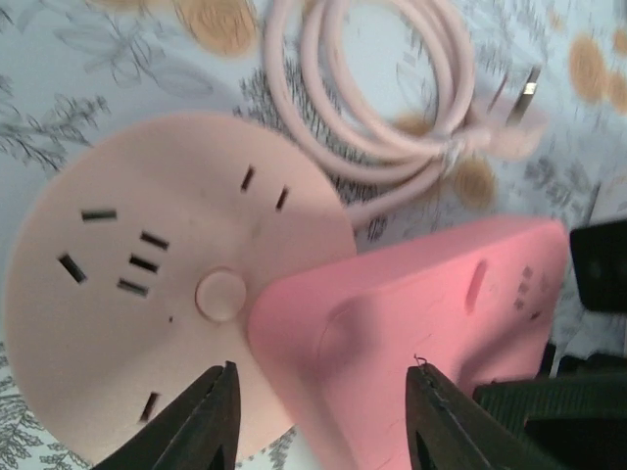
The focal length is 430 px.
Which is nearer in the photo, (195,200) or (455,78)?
(195,200)

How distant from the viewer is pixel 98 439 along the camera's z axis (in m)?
0.123

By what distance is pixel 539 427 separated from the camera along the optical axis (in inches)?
5.05

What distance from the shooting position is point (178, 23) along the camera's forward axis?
5.91 inches

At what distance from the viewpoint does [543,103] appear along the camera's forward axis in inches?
9.99

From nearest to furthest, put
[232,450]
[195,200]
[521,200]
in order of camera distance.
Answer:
[232,450], [195,200], [521,200]

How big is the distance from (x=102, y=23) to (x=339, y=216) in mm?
105

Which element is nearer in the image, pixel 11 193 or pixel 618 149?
pixel 11 193

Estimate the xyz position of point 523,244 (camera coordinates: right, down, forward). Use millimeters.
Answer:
(77, 3, 154)

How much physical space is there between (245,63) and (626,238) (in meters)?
0.168

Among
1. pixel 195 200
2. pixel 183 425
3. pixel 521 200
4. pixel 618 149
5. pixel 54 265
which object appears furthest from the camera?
pixel 618 149

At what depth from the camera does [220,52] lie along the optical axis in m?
0.157

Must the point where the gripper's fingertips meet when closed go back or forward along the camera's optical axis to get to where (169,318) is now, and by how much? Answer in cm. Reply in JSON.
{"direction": "forward", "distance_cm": 3.9}

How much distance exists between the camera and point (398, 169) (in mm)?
189

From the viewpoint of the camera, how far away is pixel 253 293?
0.149 m

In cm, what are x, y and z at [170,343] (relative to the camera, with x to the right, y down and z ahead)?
(-4.5, 3.4, 13.3)

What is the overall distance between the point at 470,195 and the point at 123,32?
0.171 metres

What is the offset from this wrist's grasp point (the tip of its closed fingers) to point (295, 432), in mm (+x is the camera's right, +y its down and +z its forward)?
(-9, 43, 69)

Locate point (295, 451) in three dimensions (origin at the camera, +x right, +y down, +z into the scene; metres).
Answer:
(-0.007, 0.084, 0.164)

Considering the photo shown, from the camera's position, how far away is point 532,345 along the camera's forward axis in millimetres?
157

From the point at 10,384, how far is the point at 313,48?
0.159 meters

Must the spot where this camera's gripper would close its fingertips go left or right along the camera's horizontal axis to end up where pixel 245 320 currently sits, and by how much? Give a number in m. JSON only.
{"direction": "left", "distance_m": 0.026}

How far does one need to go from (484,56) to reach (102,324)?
226mm

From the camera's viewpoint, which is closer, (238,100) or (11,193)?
(11,193)

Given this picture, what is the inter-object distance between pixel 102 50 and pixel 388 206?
0.406ft

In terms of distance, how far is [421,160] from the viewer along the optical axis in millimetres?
192

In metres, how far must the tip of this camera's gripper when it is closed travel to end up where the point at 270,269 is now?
0.063
